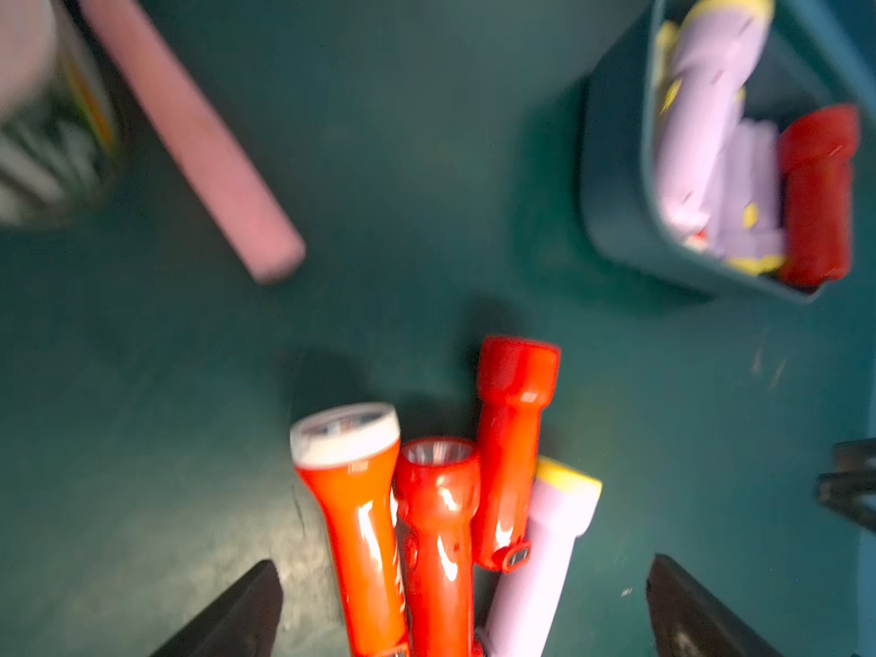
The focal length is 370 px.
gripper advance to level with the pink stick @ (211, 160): 0.10 metres
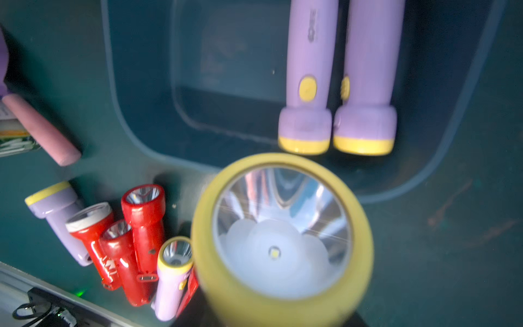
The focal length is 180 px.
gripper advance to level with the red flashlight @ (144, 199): 0.12 metres
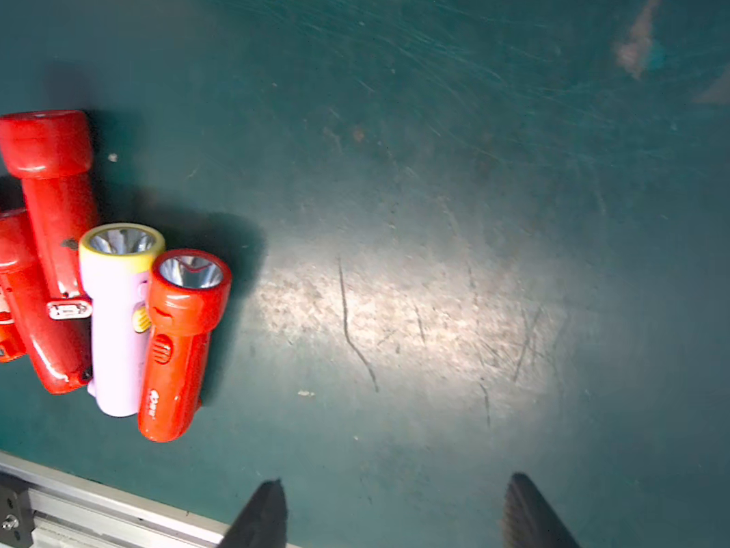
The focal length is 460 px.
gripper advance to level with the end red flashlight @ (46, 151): 0.20 metres
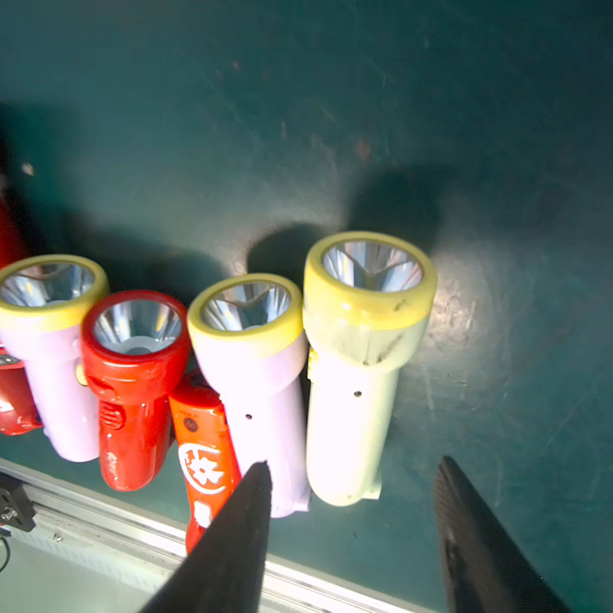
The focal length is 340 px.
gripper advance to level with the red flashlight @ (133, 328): 0.08 metres
